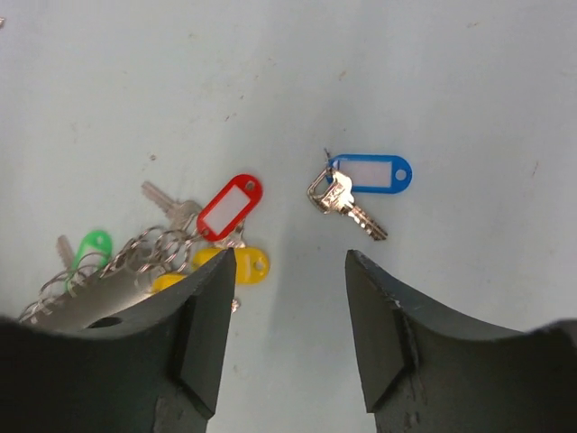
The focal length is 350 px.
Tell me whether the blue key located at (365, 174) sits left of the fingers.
no
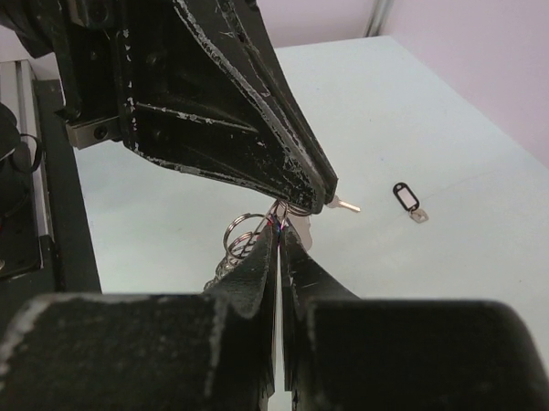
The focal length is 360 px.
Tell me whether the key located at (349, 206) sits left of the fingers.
no
